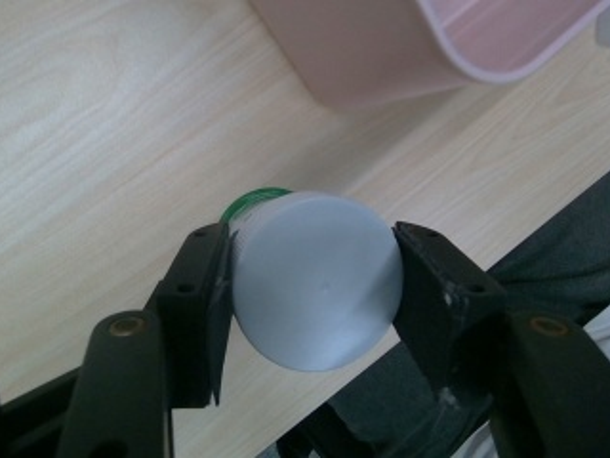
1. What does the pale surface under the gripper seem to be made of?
It seems to be made of light wood or a wood-effect laminate.
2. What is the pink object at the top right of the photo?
An open bin or basket
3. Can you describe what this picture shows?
A black two-fingered gripper holds a container with a round pale grey top above a light wood-grain table, with a pink bin at the top right and part of someone's dark trousers at the lower right.
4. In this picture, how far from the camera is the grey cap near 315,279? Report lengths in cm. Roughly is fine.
around 9 cm
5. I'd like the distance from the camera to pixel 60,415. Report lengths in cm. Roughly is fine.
around 6 cm
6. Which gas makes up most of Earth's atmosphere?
Nitrogen makes up most of Earth's atmosphere.
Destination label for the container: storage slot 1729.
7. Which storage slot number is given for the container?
The container should go to storage slot 1729.
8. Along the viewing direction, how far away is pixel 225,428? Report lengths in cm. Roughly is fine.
around 26 cm
